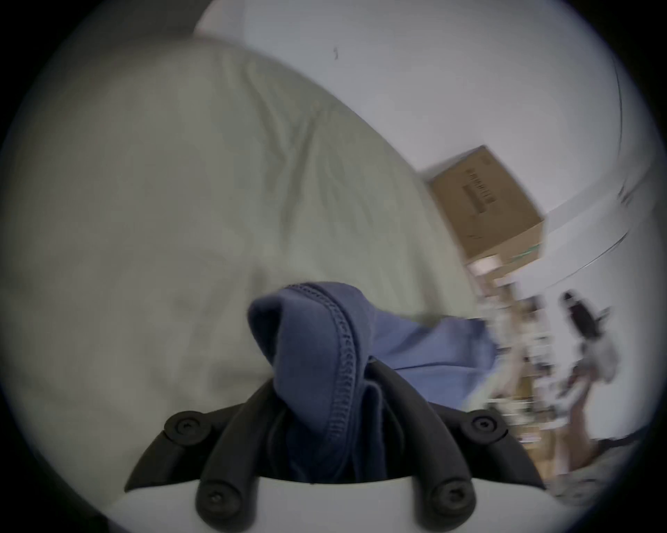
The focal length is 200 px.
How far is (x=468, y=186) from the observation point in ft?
2.968

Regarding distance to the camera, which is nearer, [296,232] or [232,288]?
[232,288]

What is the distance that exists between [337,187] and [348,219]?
64 millimetres

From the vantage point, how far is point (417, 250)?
16.04 inches

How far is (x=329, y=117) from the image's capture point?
0.466 m

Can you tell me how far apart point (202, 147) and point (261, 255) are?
0.142m

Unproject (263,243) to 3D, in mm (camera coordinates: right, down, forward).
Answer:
(-63, -22, 170)

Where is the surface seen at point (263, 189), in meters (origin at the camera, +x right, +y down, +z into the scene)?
(-0.075, -0.083, 0.193)

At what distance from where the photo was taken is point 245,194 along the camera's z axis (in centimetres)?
17.6

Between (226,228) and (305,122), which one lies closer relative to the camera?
(226,228)

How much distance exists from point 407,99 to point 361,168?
2.242 ft

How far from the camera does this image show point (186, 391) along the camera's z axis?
0.087 meters

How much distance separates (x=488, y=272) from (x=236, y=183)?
50.44 inches

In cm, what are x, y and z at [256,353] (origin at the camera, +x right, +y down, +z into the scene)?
(-5.7, 6.3, 13.0)

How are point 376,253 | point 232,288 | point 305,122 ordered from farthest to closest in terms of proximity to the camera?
point 305,122 → point 376,253 → point 232,288

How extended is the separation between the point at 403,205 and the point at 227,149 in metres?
0.438

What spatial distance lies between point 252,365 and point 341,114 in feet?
2.593

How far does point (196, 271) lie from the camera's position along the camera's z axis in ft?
0.402

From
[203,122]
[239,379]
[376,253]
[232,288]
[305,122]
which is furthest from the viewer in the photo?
[305,122]

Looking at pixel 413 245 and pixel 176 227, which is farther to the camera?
pixel 413 245

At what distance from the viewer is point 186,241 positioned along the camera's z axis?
0.123 metres

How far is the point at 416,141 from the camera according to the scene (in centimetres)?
87.4

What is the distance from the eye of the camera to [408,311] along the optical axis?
0.277 m
